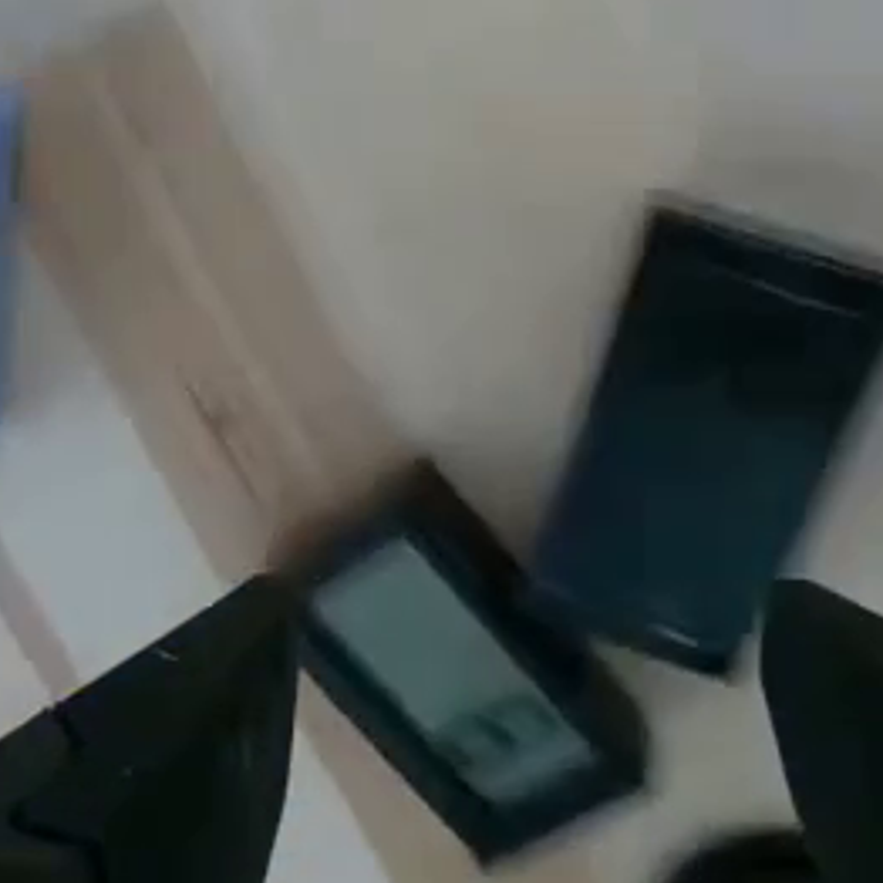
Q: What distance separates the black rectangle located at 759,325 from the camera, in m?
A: 0.134 m.
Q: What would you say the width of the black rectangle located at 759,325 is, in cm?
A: 3.1 cm.
